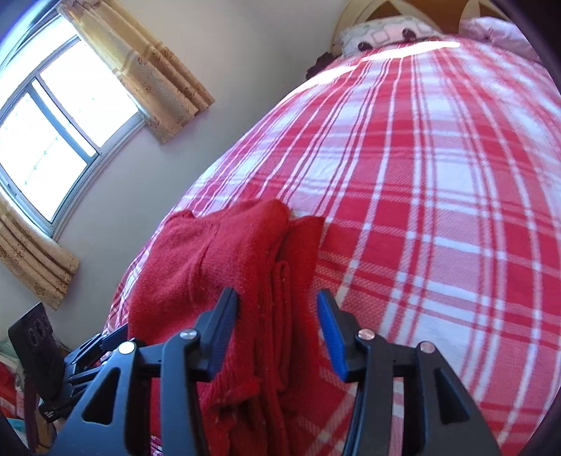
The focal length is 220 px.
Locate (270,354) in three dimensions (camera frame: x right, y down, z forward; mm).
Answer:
(-2, 70, 119)

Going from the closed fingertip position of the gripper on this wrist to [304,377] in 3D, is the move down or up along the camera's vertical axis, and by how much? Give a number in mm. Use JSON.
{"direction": "down", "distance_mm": 56}

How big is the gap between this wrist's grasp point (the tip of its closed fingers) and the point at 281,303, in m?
0.016

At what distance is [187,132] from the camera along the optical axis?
116.5 cm

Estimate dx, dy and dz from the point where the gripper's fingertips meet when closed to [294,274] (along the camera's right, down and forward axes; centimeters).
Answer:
(1.4, -1.0, 3.4)

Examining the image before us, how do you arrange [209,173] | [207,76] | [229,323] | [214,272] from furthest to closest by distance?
[207,76], [209,173], [214,272], [229,323]

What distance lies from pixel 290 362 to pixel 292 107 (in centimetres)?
56.3

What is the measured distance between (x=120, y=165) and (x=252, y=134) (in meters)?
0.966

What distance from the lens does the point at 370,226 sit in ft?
0.590

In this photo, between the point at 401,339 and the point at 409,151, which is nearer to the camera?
the point at 401,339

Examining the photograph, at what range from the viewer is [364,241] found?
175 millimetres

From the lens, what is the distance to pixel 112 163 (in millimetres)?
927

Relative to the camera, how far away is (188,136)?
1177 mm

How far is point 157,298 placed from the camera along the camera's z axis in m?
0.181

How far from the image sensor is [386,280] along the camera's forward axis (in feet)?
0.470

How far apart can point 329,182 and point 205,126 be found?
51.06 inches

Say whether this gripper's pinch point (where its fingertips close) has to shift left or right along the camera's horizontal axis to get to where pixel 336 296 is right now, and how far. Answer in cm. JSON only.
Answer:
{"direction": "right", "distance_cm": 4.6}

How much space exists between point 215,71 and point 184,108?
1.690 ft

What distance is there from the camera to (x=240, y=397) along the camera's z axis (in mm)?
97

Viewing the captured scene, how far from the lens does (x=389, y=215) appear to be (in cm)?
17.5

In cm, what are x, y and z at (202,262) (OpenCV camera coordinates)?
(-5.9, 1.9, 17.0)

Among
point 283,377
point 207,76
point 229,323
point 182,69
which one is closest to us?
point 229,323

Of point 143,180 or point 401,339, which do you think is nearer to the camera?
point 401,339

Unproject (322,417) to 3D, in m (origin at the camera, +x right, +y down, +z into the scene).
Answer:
(0.031, 0.114, 0.101)

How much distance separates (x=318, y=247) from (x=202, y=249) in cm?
10.5

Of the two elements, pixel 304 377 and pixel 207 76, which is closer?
pixel 304 377
